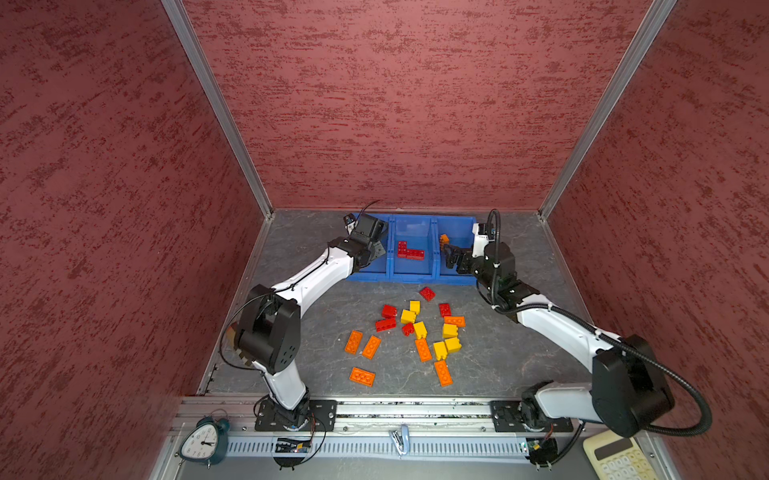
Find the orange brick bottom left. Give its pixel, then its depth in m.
(357, 375), 0.819 m
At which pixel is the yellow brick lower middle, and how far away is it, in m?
(439, 348), 0.851 m
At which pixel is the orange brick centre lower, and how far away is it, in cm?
(425, 355), 85.8 cm
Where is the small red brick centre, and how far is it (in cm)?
(409, 329), 88.8 cm
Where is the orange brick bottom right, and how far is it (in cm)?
(445, 378), 81.7 cm
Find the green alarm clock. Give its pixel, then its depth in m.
(210, 433), 0.700 m
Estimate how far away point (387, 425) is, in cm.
75.1
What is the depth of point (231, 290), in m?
1.03
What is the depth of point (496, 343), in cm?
88.7
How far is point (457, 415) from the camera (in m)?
0.77
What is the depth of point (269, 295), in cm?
49.8
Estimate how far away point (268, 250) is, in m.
1.12
